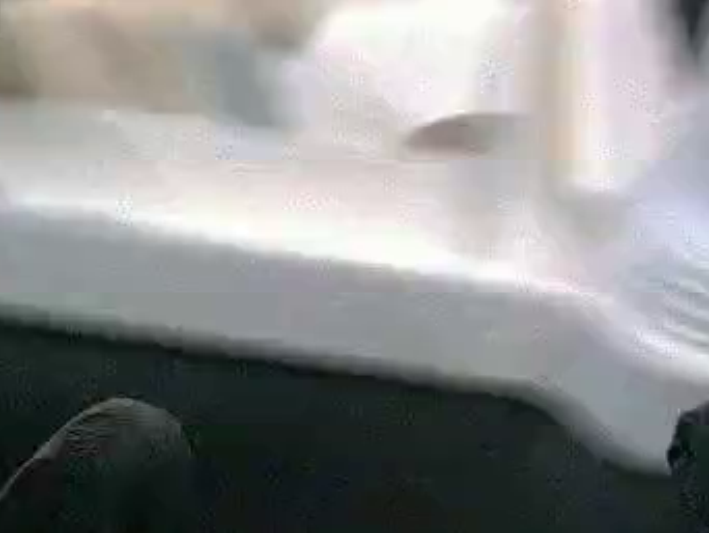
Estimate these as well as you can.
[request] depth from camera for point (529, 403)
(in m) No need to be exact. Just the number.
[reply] 0.24
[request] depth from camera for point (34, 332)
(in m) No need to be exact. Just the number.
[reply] 0.25
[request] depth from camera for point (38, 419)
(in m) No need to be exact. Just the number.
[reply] 0.23
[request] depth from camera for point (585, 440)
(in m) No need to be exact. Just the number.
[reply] 0.23
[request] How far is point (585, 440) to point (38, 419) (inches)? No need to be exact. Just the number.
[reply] 6
